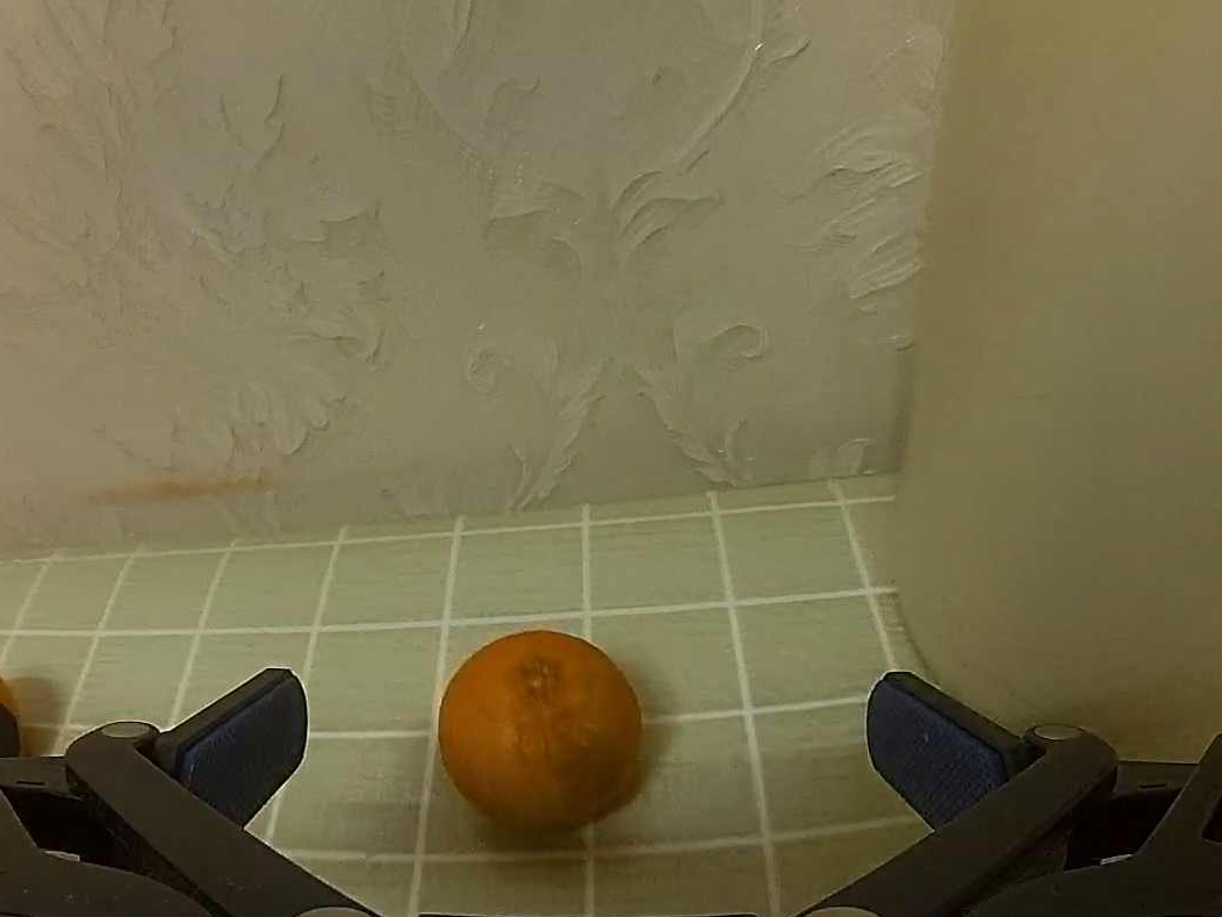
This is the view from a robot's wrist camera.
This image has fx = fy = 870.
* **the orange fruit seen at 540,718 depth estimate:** 0.159 m
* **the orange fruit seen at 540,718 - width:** 0.040 m
